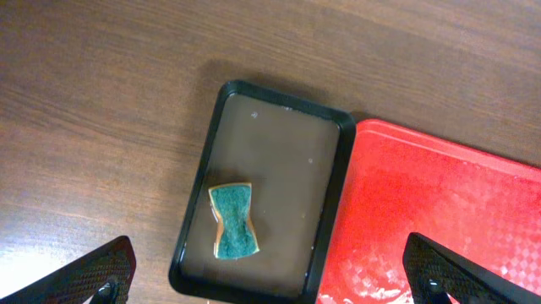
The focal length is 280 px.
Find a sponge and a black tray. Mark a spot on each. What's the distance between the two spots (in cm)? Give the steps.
Sponge: at (235, 246), depth: about 34.5 cm
Black tray: at (190, 286), depth: about 33.9 cm
Difference across the image: about 7.4 cm
Depth difference = 34.5 - 33.9 = 0.6 cm
Distance = sqrt(difference across the image^2 + depth difference^2) = sqrt(7.4^2 + 0.6^2) = 7.4 cm
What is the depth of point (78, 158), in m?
0.349
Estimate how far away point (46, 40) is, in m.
0.354
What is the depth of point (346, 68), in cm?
41.8
